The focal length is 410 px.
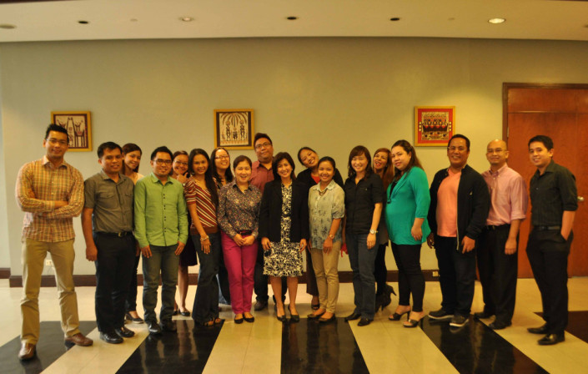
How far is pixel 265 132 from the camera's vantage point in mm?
4887

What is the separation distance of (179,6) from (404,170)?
8.23 feet

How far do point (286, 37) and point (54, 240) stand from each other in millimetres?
3297

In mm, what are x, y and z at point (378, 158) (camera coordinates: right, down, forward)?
(758, -259, 3688)

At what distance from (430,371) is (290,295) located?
4.44 feet

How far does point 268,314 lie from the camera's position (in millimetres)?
3738

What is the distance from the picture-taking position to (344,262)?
4.96m

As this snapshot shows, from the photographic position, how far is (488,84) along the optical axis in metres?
4.91

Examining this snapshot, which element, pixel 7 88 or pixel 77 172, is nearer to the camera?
pixel 77 172

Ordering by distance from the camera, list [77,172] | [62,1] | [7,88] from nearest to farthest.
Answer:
[77,172] → [62,1] → [7,88]

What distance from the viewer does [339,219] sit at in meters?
3.39

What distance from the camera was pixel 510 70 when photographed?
4.90 metres

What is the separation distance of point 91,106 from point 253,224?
9.13ft

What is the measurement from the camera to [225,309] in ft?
12.8

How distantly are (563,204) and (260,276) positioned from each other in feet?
8.31

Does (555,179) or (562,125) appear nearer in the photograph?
(555,179)

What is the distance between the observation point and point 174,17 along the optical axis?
4031mm

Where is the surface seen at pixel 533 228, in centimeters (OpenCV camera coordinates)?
(184, 32, 315)

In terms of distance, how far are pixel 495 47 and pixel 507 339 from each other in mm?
3423

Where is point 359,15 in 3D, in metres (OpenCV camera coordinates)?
(0.64, -1.69, 4.05)

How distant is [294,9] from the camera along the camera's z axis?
3887 mm

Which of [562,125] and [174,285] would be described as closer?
[174,285]

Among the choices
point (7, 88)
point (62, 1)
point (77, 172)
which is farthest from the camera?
point (7, 88)
